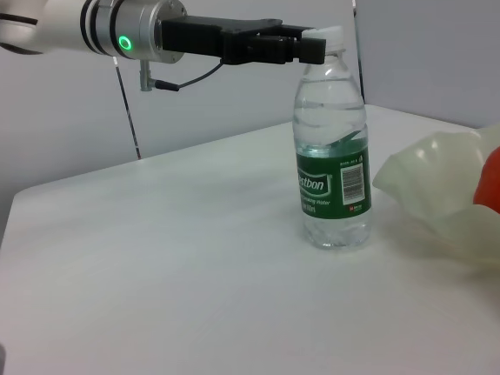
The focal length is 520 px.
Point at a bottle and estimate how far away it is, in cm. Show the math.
Pixel: (330, 109)
Endpoints: (321, 30), (341, 247)
Span in the image = √((341 − 321)² + (247 − 30)²) = 218 px
Real span ≈ 17.5 cm
Distance from the camera = focal length × real span / span in the image = 520 × 17.5 / 218 = 41.7 cm
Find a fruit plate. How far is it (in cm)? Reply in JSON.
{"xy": [432, 178], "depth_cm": 48.4}
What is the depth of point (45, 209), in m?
0.684
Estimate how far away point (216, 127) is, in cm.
87.9
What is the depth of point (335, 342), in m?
0.336
